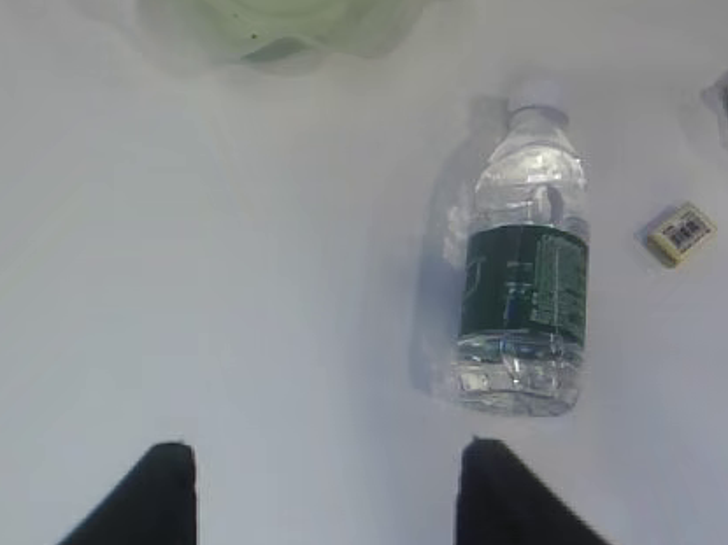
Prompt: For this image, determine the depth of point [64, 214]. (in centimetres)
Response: ~46.6 cm.

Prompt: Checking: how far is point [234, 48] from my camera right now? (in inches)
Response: ~19.9 in.

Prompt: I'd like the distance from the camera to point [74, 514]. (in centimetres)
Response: ~41.4 cm.

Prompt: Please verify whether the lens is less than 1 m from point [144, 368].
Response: Yes.

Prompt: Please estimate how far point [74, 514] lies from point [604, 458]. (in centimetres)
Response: ~26.5 cm.

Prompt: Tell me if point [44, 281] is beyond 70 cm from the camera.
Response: No.

